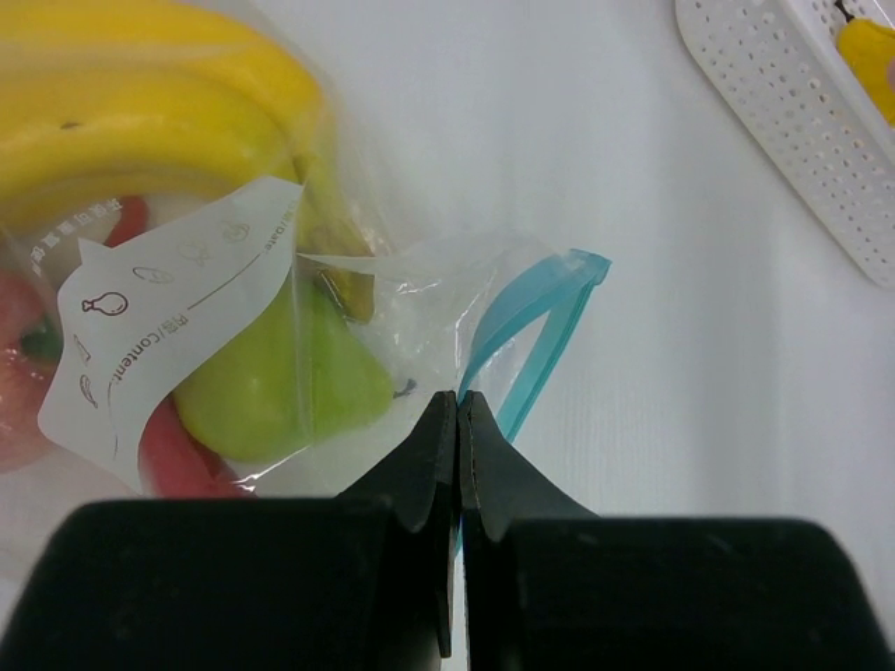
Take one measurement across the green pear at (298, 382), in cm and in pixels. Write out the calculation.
Real size ≈ 6.9 cm
Endpoints: (222, 456), (350, 333)
Size in pixels = √((350 - 222)² + (456 - 333)²) = 178 px
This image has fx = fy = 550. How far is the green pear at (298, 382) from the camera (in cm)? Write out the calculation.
Distance = focal length · real size / size in pixels = 550 · 6.9 / 178 = 21.3 cm
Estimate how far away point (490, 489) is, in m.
0.083
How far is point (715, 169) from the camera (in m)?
0.365
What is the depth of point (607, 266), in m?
0.321
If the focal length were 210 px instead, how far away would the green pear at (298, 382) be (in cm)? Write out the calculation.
Distance = focal length · real size / size in pixels = 210 · 6.9 / 178 = 8.1 cm
